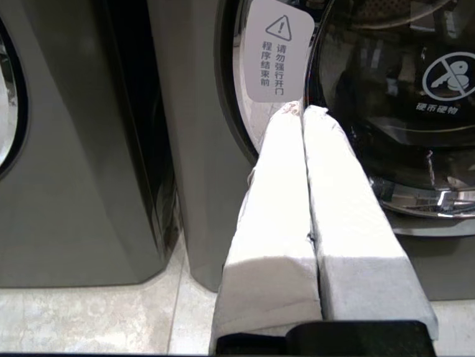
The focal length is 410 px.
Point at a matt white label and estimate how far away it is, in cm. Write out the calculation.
Position in the image: (278, 30)
Endpoints: (243, 46), (307, 56)
Span in pixels = √((307 − 243)² + (56 − 46)²) = 65 px
Real span ≈ 5.2 cm
Distance = focal length × real span ÷ span in pixels = 410 × 5.2 ÷ 65 = 32.8 cm
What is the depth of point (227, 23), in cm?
31.6
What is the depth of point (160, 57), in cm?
37.0
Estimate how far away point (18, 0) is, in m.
0.32
